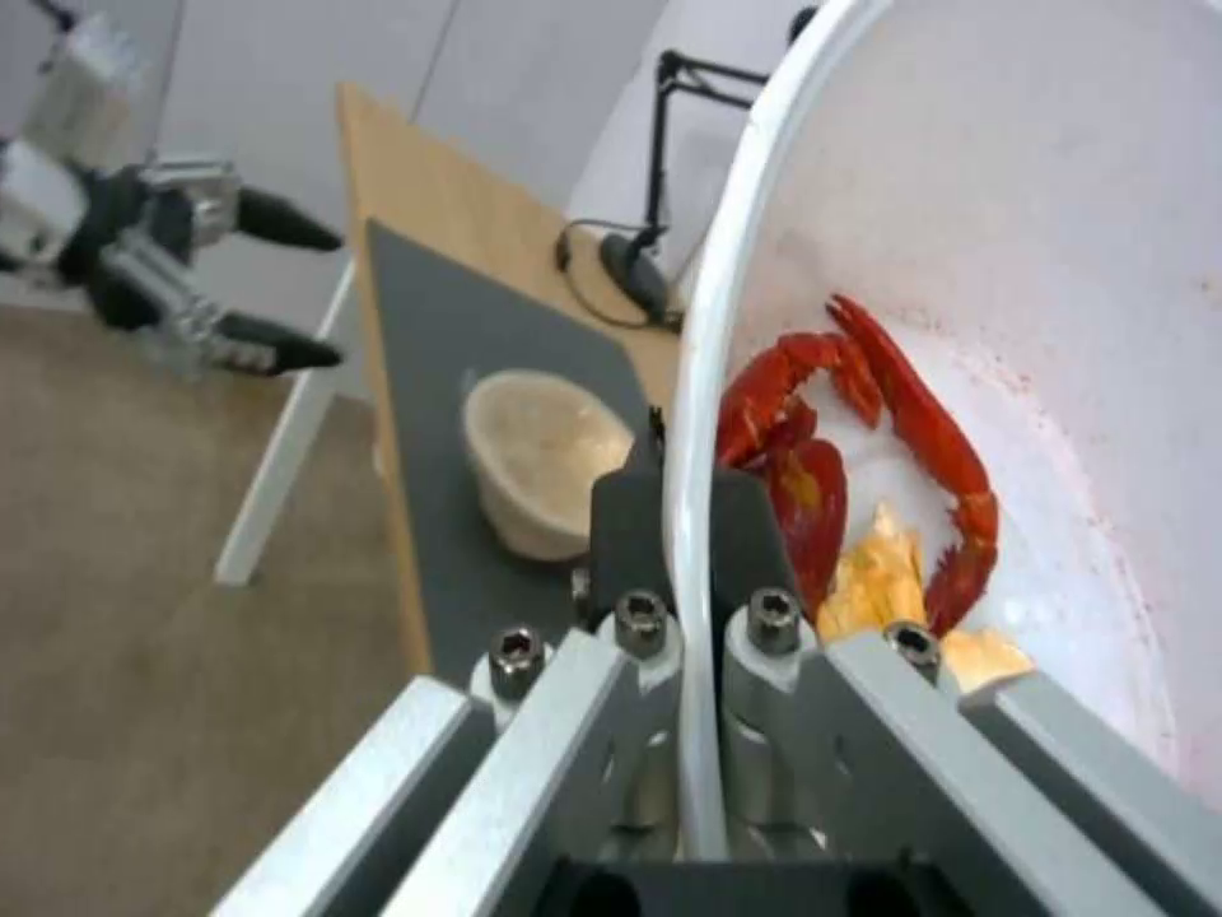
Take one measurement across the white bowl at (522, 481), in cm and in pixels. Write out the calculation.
Actual span: about 15.2 cm
Endpoints: (499, 537), (566, 380)
Span in pixels = sqrt((566 - 499)^2 + (537 - 380)^2) = 171 px
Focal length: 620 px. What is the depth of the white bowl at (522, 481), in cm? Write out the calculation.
Distance from the camera = focal length * actual span / span in pixels = 620 * 15.2 / 171 = 55.1 cm
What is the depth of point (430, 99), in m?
1.274
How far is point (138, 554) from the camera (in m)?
1.077
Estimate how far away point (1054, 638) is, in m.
0.204
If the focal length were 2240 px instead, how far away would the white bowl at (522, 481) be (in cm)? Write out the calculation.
Distance from the camera = focal length * actual span / span in pixels = 2240 * 15.2 / 171 = 199.1 cm
